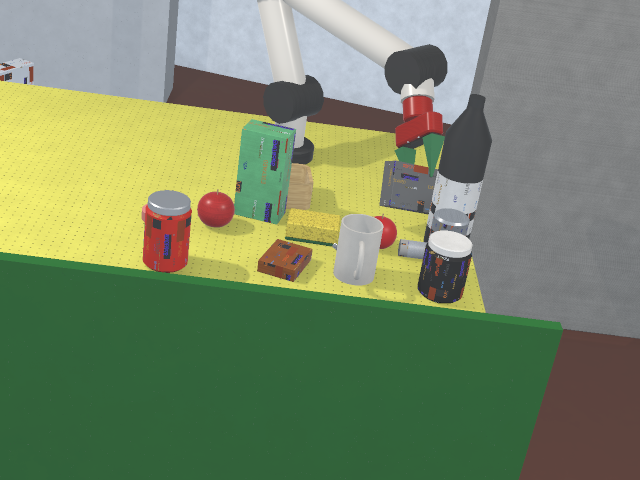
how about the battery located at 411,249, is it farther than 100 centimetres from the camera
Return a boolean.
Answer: True
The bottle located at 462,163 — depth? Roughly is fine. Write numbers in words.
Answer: One hundred eighty-four centimetres.
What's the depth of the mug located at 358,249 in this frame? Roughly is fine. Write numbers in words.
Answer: One hundred seventy-four centimetres.
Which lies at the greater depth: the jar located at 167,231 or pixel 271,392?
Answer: The jar located at 167,231.
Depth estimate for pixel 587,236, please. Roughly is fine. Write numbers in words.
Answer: Three hundred nineteen centimetres.
